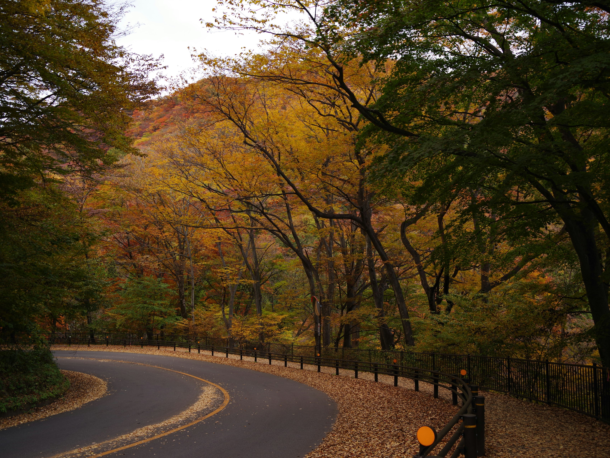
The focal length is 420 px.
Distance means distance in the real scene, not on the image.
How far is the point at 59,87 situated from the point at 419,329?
18.5 metres

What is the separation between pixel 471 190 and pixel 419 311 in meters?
16.0

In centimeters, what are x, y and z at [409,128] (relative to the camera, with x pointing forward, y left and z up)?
(1113, -277, 266)

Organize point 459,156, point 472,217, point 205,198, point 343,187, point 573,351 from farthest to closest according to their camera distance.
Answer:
point 205,198
point 343,187
point 573,351
point 472,217
point 459,156

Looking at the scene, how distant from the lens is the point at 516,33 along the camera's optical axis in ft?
35.4

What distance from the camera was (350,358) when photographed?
20.2 metres

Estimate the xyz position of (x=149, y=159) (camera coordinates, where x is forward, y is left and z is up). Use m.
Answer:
(31.68, 11.76, 5.27)

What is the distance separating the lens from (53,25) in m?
9.00

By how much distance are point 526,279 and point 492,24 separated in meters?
11.2

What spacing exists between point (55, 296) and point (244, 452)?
8736mm

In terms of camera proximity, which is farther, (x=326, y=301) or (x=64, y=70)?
(x=326, y=301)

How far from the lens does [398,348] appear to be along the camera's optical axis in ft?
77.0

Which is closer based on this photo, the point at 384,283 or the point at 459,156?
the point at 459,156

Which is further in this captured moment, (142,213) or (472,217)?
(142,213)

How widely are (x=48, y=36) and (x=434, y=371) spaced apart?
12.2m

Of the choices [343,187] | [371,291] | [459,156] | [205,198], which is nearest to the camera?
[459,156]

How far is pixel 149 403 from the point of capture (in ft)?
41.3

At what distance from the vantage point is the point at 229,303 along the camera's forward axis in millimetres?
34512

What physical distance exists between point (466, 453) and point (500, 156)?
497cm

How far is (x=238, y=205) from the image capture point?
25.3 metres

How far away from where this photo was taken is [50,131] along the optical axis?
10.4 metres

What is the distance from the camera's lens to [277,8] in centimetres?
1207

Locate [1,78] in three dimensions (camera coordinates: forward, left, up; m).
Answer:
(9.59, 6.93, 3.43)
